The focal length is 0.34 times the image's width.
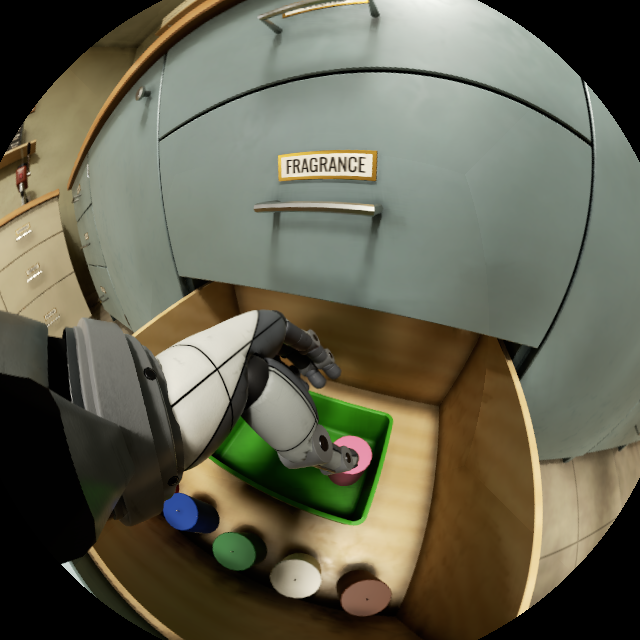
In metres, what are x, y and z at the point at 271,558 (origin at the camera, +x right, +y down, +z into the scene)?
(-0.072, 0.353, 0.169)

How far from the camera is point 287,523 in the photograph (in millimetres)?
224

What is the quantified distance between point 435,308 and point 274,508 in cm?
36.8

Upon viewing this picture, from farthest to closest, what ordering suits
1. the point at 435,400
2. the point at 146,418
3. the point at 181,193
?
the point at 435,400
the point at 181,193
the point at 146,418

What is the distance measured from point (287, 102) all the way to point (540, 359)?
0.396m

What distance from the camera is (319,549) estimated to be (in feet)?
0.615

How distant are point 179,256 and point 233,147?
201 mm

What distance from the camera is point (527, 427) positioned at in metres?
0.117

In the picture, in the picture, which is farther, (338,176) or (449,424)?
(449,424)

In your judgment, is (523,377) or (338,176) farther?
(523,377)

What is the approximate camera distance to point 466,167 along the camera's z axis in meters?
0.114

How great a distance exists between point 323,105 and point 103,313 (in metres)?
1.696

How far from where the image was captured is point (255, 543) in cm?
16.2

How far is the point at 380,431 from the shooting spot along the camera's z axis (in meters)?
0.320

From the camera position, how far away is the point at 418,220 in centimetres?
15.6

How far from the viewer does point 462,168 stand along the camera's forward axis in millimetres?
116

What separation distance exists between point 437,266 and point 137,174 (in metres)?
0.495

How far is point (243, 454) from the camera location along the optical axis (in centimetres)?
32.1

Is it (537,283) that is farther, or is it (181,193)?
(181,193)

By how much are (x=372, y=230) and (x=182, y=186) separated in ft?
0.863

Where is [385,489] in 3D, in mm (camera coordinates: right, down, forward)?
(110, 284, 270)

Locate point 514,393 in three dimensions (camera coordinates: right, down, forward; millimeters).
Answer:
(213, 81, 157)

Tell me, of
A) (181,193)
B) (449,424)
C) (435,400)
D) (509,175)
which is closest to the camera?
(509,175)
